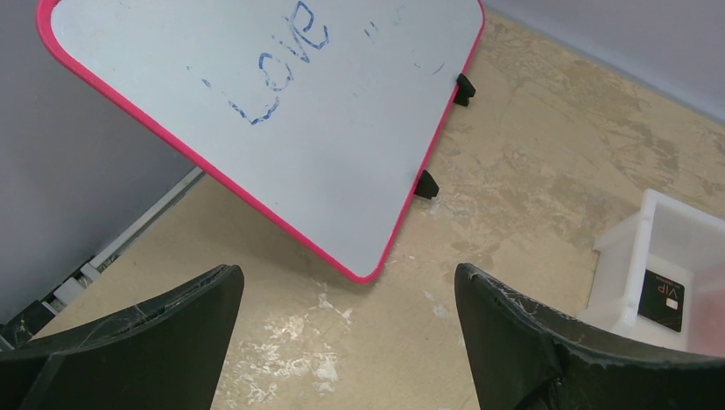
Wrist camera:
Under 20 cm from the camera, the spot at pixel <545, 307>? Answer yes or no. Yes
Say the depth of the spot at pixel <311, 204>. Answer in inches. Roughly 12.0 in
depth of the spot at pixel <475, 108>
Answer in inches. Roughly 19.1 in
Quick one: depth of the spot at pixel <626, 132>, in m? Roughly 0.483 m
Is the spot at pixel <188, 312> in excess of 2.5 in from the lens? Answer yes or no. Yes
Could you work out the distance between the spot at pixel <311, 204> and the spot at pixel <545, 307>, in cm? Roughly 22.8 cm
